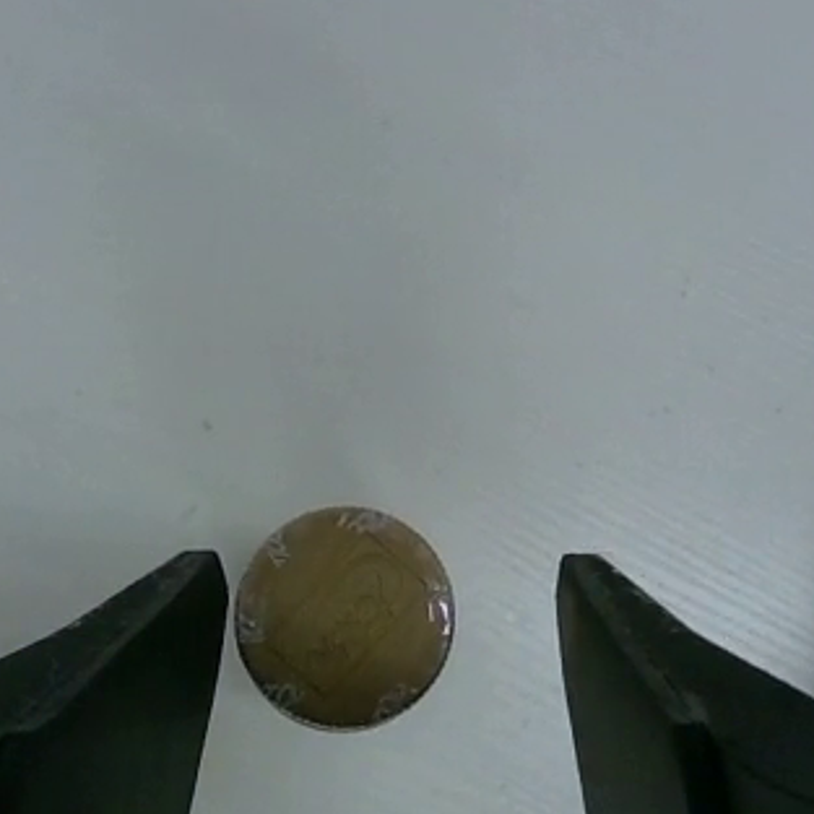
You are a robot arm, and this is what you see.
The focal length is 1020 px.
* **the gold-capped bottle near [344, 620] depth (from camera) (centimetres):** 12.5
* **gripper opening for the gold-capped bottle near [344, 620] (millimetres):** 27
